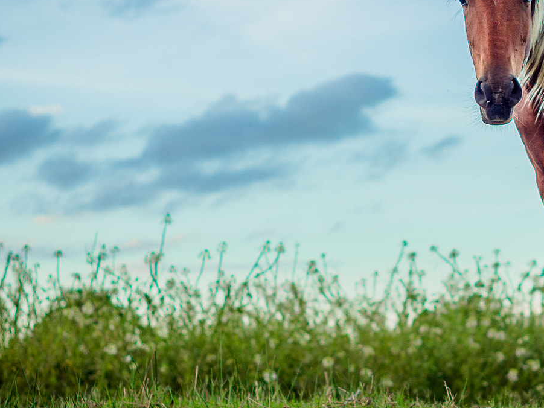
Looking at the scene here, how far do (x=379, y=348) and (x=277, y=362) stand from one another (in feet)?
3.37

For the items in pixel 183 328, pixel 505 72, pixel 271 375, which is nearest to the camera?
pixel 505 72

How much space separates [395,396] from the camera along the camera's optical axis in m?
5.14

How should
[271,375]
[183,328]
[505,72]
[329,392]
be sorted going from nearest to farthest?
1. [505,72]
2. [329,392]
3. [271,375]
4. [183,328]

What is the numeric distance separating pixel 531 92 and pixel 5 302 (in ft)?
19.2

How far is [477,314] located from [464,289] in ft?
1.19

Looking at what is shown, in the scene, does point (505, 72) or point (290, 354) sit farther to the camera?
point (290, 354)

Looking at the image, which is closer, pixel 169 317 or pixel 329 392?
pixel 329 392

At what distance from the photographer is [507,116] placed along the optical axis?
3.62 metres

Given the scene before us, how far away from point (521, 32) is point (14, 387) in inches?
230

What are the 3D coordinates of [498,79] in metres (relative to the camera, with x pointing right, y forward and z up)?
(1.18, 3.67, 0.65)

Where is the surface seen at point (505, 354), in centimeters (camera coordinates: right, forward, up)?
(242, 732, -157)

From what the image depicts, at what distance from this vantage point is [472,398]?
6.76 metres

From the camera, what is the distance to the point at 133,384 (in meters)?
5.81

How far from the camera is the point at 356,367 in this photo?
23.5 feet

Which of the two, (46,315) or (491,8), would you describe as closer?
(491,8)

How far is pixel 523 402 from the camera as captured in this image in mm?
6244

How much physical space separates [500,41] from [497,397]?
3389mm

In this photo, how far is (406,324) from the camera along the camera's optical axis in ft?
24.9

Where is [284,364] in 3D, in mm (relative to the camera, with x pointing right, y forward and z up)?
(132, 7123, -1565)

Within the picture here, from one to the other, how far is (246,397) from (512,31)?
9.76ft

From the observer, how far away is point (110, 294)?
8.13 m

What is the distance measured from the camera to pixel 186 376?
6892mm
